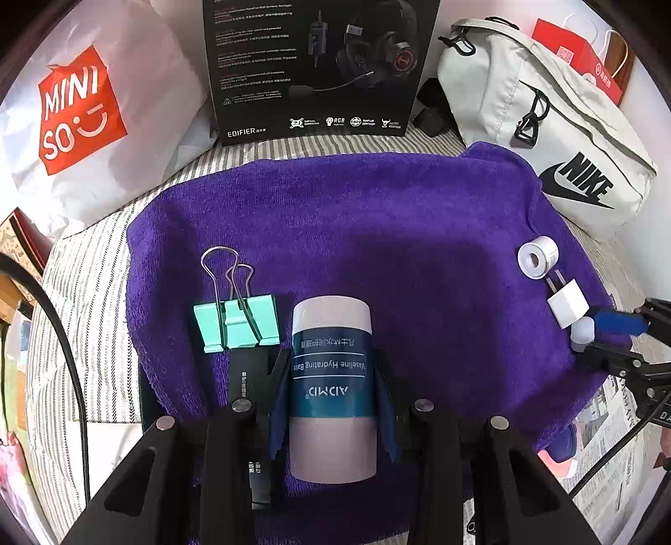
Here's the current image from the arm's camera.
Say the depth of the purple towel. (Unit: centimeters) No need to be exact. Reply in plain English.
Depth: 18 centimeters.
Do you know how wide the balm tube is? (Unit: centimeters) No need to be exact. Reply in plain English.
3 centimeters
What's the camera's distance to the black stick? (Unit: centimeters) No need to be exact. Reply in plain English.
About 11 centimeters.
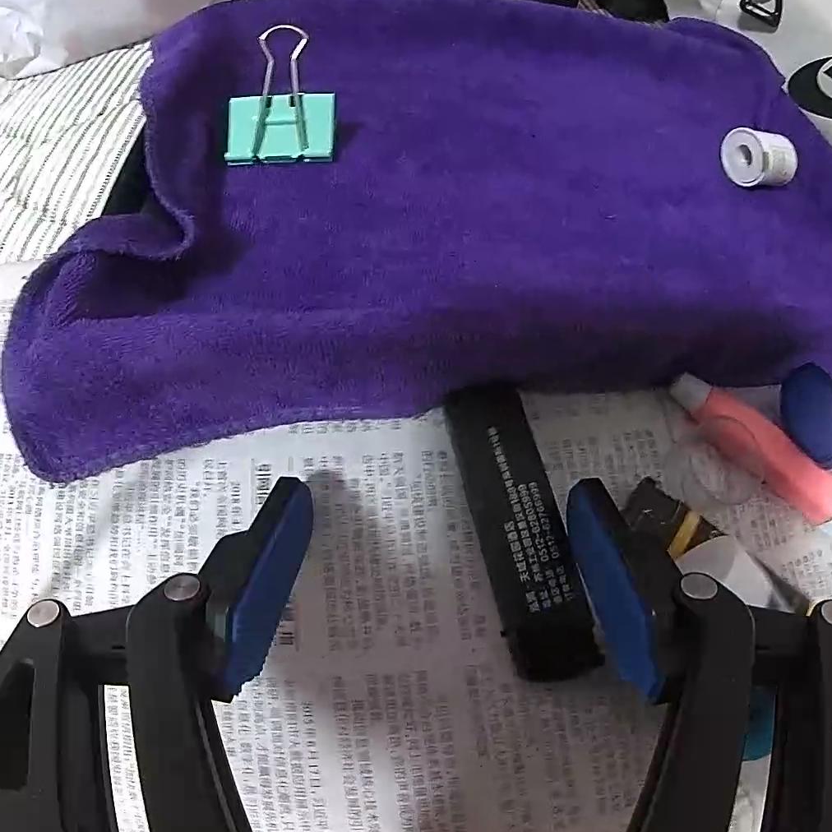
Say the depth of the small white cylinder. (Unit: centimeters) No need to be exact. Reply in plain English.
Depth: 19 centimeters.
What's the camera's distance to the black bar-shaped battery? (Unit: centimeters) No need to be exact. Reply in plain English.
About 11 centimeters.
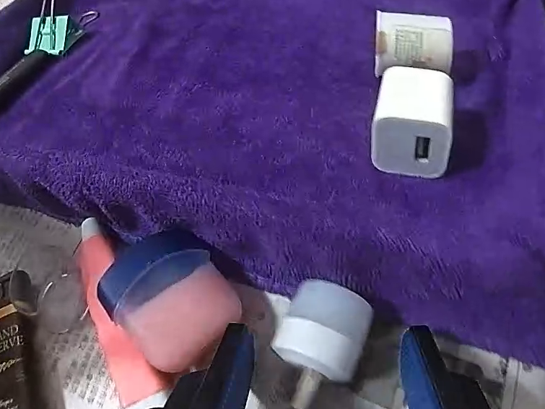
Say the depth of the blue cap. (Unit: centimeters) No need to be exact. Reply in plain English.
Depth: 12 centimeters.
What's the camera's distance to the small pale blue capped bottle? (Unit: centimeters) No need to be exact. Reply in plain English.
About 11 centimeters.
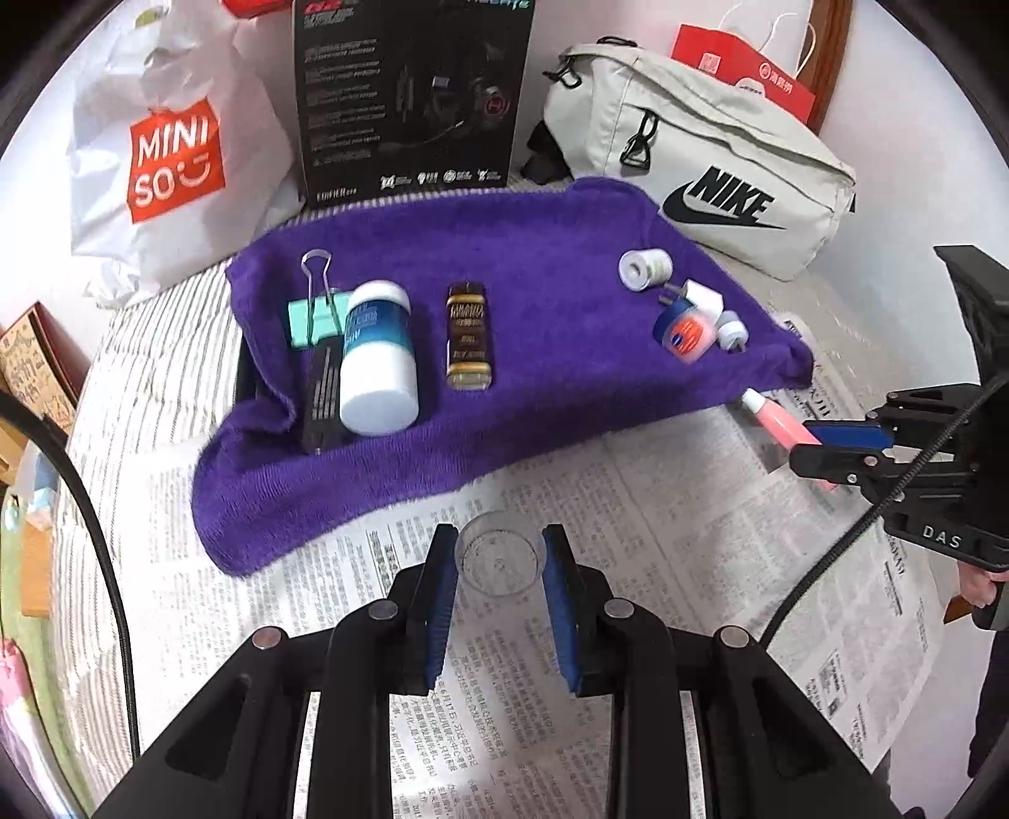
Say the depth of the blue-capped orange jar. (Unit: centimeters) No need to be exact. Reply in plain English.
Depth: 21 centimeters.
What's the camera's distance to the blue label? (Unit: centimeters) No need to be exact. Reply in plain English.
About 17 centimeters.
